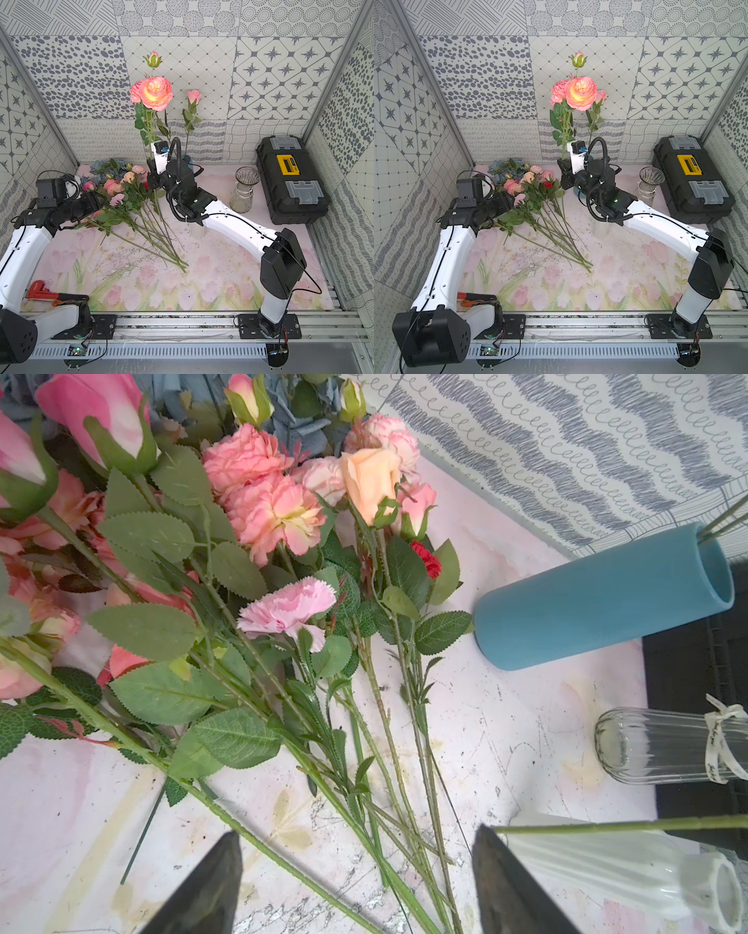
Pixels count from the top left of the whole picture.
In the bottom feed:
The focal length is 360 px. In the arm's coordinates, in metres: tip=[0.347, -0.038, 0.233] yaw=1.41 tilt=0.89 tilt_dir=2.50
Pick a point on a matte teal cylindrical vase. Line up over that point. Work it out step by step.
Matte teal cylindrical vase: at (600, 608)
Spot straight below the gripper: (218, 791)
Gap right in the image: about 0.290 m
Gap up in the image: about 0.144 m
Image right, in the arm's axes = (cos(yaw), sin(yaw)) = (cos(1.41), sin(1.41)) = (0.160, 0.987)
Image up, in the arm's axes = (-sin(yaw), cos(yaw)) = (-0.987, 0.160)
Move = gap right * image right + gap up * image up = 0.290 * (0.160, 0.987) + 0.144 * (-0.987, 0.160) = (-0.096, 0.309) m
Target = tip + move = (0.347, -0.038) + (-0.096, 0.309) = (0.251, 0.271) m
Distance to move = sqrt((-0.096)^2 + 0.309^2) = 0.324 m
Lined up before the move (within 0.02 m)? 0.324 >= 0.02, so no
